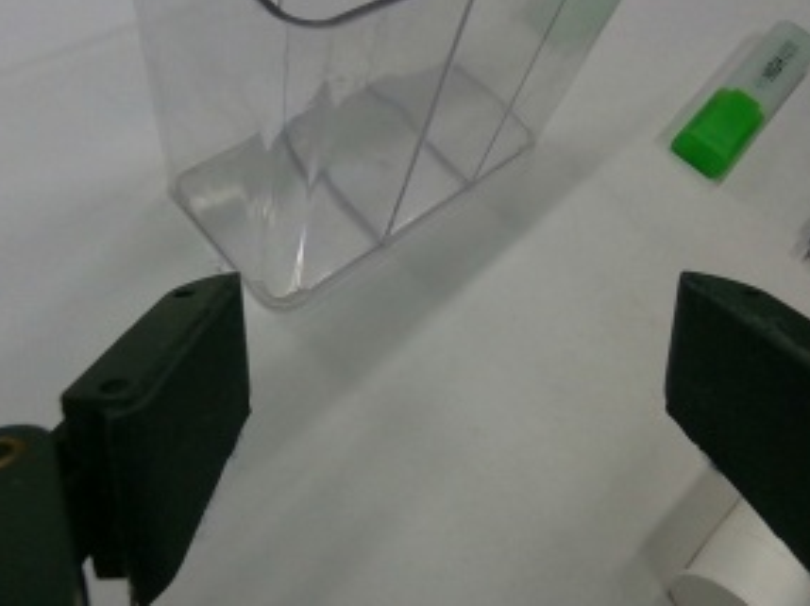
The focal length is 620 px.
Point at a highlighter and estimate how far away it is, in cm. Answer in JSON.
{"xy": [712, 140], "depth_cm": 24.5}
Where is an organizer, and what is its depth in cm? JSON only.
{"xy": [366, 52], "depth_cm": 11.0}
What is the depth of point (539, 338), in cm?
19.6
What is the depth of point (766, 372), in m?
0.078
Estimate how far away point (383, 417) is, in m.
0.172
